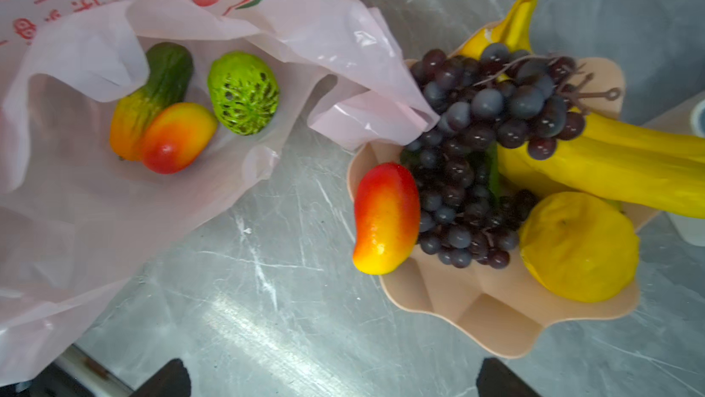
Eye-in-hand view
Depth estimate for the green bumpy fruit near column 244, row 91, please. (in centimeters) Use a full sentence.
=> The green bumpy fruit near column 244, row 91 lies at roughly 26.5 cm from the camera.
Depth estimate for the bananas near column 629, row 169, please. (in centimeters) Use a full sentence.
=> The bananas near column 629, row 169 lies at roughly 19.6 cm from the camera.
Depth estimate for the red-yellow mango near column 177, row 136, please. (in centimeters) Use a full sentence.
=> The red-yellow mango near column 177, row 136 lies at roughly 28.6 cm from the camera.
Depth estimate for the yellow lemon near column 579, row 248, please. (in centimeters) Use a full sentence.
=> The yellow lemon near column 579, row 248 lies at roughly 19.9 cm from the camera.
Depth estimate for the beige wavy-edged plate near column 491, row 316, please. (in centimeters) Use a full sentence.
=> The beige wavy-edged plate near column 491, row 316 lies at roughly 24.5 cm from the camera.
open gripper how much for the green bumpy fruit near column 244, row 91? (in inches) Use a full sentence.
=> Side to side, the width of the green bumpy fruit near column 244, row 91 is about 2.5 in.
